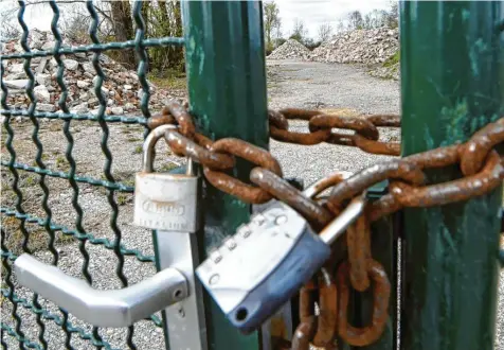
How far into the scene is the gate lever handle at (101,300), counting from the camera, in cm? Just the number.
60.9
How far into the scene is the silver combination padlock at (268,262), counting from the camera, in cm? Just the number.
59.0
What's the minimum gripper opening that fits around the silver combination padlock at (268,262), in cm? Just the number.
5.6
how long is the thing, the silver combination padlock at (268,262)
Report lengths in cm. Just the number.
12.0
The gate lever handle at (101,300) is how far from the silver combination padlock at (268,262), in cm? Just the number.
11.9
